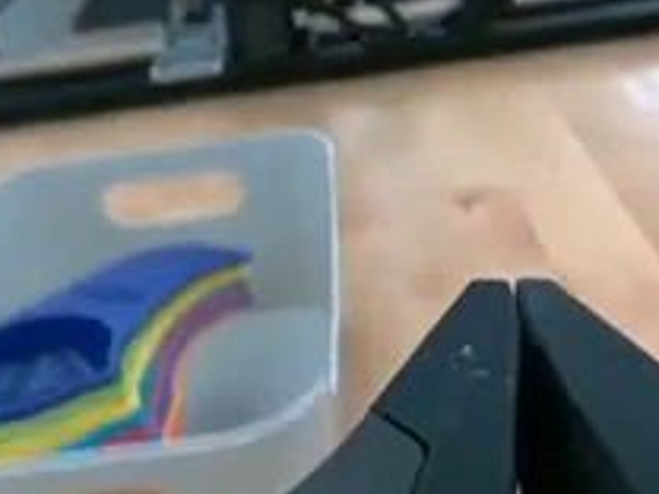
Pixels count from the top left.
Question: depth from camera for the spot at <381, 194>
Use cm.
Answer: 54.2

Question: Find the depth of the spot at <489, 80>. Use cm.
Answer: 67.4

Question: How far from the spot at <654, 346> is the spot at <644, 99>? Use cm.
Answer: 26.3

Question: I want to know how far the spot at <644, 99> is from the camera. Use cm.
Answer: 60.5

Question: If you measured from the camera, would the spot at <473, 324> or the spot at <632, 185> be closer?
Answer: spot at <473, 324>

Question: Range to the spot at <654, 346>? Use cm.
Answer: 38.5

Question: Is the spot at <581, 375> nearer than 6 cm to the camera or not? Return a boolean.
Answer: false

